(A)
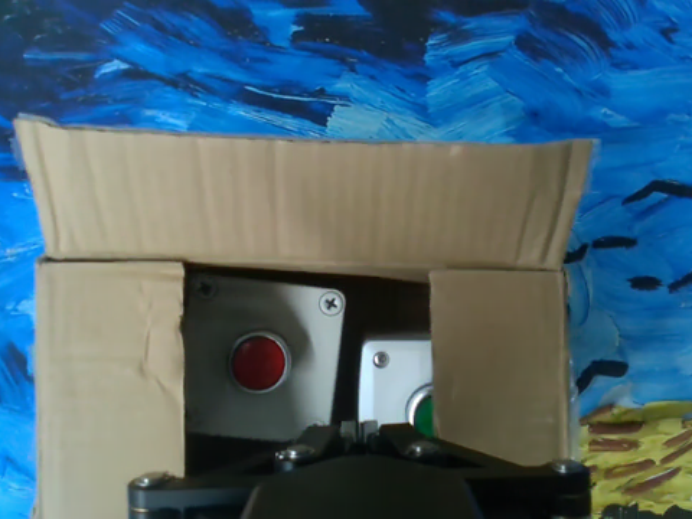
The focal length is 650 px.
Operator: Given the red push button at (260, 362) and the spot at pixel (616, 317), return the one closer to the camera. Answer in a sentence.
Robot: In this photo, of the red push button at (260, 362) and the spot at pixel (616, 317), the one closer to the camera is the red push button at (260, 362).
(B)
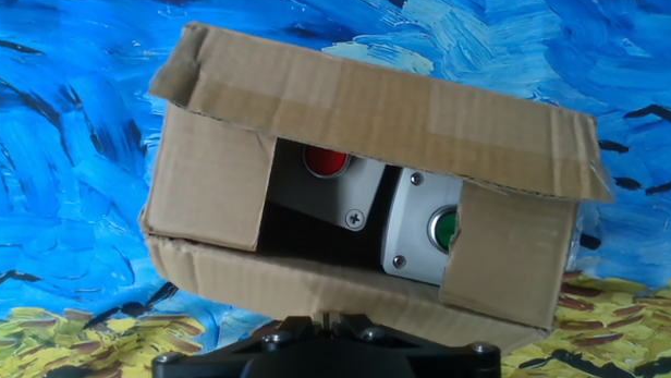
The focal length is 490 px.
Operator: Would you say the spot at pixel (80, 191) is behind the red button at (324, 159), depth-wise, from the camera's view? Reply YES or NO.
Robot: YES
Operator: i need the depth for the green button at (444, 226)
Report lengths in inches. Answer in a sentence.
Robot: Seen from the camera, the green button at (444, 226) lies at a depth of 11.5 in.
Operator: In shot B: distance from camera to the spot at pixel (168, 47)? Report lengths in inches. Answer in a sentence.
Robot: Along the camera's viewing axis, the spot at pixel (168, 47) is 15.2 in out.
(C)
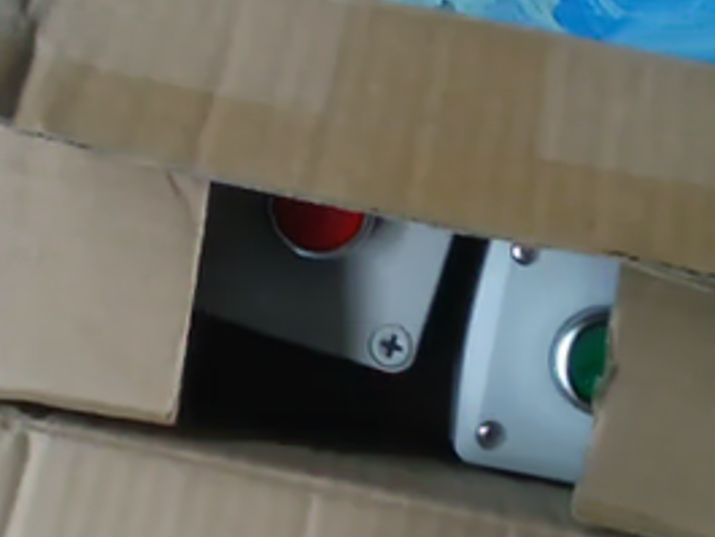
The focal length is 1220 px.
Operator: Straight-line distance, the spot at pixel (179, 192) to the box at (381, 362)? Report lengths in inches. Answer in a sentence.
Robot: A string stretched from the spot at pixel (179, 192) to the box at (381, 362) would measure 3.2 in.
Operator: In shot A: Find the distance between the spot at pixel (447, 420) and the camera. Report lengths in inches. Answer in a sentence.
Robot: The estimated depth of the spot at pixel (447, 420) from the camera is 10.0 in.
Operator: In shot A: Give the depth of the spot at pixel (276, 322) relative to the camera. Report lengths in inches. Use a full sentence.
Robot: The camera's distance to the spot at pixel (276, 322) comes out to 12.2 in.
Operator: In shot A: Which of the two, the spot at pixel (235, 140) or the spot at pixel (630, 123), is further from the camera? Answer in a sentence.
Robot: Out of the spot at pixel (235, 140) and the spot at pixel (630, 123), the one further from the camera is the spot at pixel (630, 123).
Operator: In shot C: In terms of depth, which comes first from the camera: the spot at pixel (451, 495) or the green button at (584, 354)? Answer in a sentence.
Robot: Between the spot at pixel (451, 495) and the green button at (584, 354), the lens is nearest to the spot at pixel (451, 495).
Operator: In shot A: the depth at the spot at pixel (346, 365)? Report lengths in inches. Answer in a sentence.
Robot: Along the camera's viewing axis, the spot at pixel (346, 365) is 12.9 in out.
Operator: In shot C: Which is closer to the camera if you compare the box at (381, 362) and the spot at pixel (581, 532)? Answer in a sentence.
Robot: Comparing the box at (381, 362) with the spot at pixel (581, 532), the nearer to the camera is the spot at pixel (581, 532).
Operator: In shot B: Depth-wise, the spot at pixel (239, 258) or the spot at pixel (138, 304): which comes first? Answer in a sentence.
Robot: Looking at the spot at pixel (239, 258) and the spot at pixel (138, 304), what sits nearer the lens is the spot at pixel (239, 258).
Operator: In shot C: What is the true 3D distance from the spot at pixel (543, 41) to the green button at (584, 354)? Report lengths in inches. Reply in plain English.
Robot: Straight-line distance, the spot at pixel (543, 41) to the green button at (584, 354): 3.6 in.
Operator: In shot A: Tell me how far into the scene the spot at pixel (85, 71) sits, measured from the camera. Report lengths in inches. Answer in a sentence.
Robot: The spot at pixel (85, 71) appears at a camera distance of 15.9 in.
